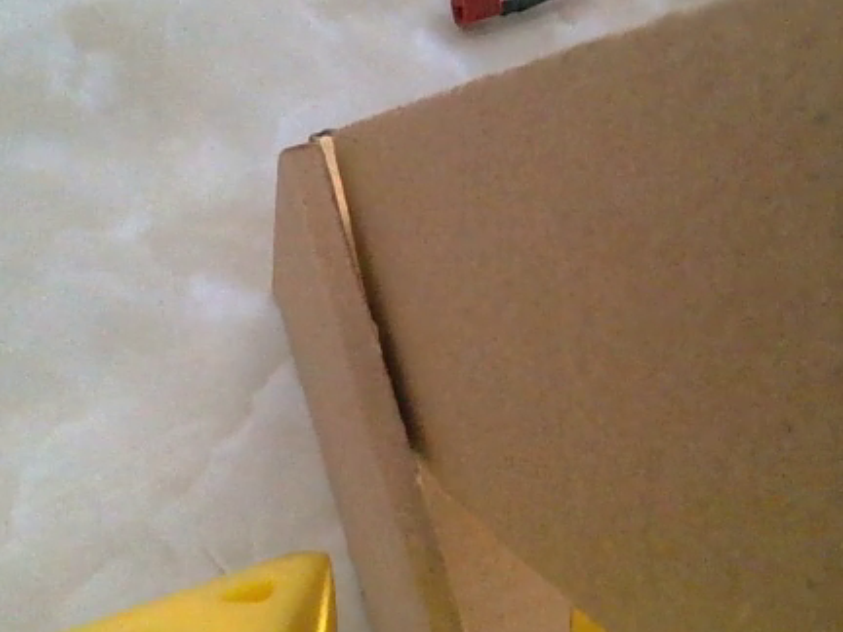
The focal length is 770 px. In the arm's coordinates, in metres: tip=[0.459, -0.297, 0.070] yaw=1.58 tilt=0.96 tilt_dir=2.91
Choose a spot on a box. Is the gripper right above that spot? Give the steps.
Box: pixel (734, 348)
Where the gripper would land: (454, 594)
Error right in the image ≈ -0.003 m
Error up in the image ≈ 0.008 m
Image right, in the arm's axes = (cos(yaw), sin(yaw)) = (cos(1.58), sin(1.58)) = (-0.009, 1.000)
Image up, in the arm's axes = (-sin(yaw), cos(yaw)) = (-1.000, -0.009)
Move = error right * image right + error up * image up = -0.003 * (-0.009, 1.000) + 0.008 * (-1.000, -0.009) = (-0.008, -0.003) m
Goal = tip + move = (0.459, -0.297) + (-0.008, -0.003) = (0.451, -0.300) m
Distance to move = sqrt((-0.008)^2 + (-0.003)^2) = 0.009 m
Lined up (within 0.02 m)? 0.009 < 0.02, so yes
